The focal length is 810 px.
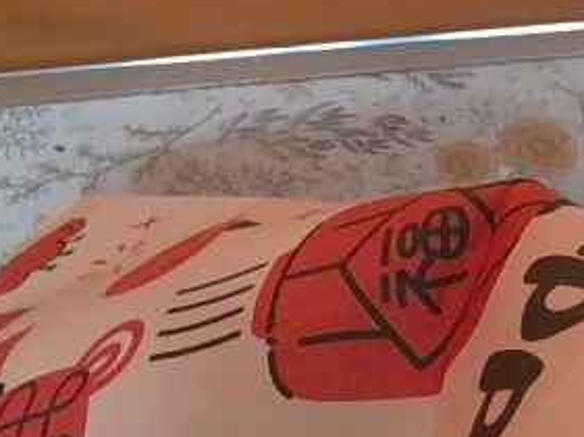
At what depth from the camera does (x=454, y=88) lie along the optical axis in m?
0.429

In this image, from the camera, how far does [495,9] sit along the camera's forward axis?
1.532ft

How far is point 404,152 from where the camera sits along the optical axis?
0.407 m

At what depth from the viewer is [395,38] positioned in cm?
46.5

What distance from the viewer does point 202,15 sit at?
0.461m

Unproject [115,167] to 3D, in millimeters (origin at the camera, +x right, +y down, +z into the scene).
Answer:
(-84, -24, 414)

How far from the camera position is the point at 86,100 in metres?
0.441

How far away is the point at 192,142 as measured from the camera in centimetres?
42.0

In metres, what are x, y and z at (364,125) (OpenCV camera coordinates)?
(0.038, -0.047, 0.418)

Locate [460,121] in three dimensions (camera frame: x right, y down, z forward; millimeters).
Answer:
(88, -50, 416)

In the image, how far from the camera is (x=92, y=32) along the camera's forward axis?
465 millimetres

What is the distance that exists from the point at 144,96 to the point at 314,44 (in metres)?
0.098

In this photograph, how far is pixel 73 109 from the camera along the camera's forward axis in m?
0.438

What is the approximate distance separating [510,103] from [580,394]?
348mm
